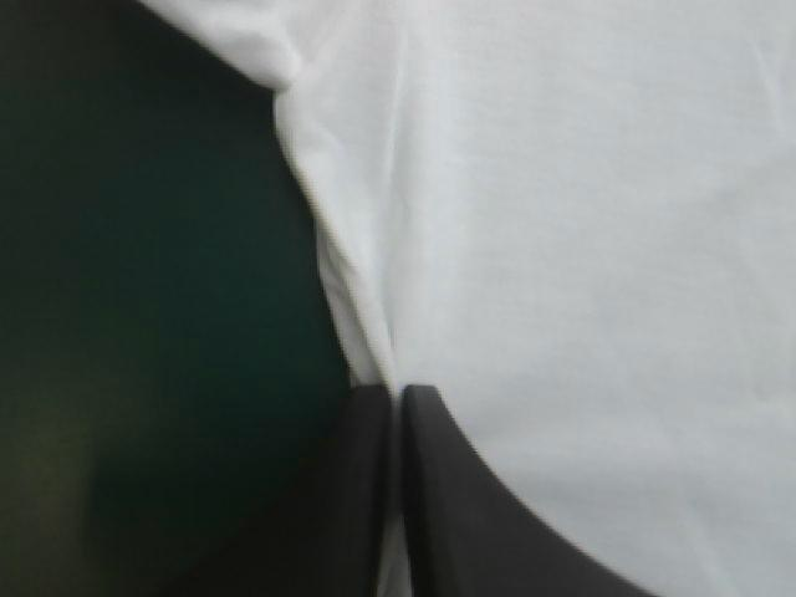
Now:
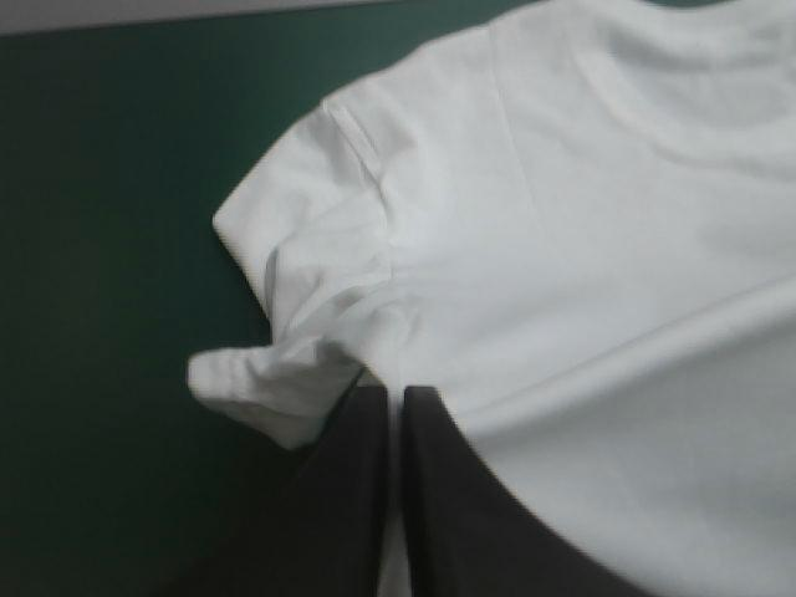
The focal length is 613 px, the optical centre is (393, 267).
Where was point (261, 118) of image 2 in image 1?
out of view
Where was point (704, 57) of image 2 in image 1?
out of view
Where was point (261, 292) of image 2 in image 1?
out of view
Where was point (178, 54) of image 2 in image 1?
out of view
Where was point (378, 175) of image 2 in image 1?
out of view
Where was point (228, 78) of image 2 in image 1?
out of view
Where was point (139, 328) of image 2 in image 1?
out of view
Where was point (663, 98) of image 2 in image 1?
out of view
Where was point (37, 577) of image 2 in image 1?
out of view
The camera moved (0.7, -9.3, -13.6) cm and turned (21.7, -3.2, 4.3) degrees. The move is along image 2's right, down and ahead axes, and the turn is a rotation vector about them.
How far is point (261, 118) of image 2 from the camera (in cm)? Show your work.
Match in image 1: out of view, so can't triangulate
Estimated depth ~ 36.8 cm
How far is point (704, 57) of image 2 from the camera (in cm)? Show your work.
Match in image 1: out of view, so can't triangulate
Estimated depth ~ 33.4 cm
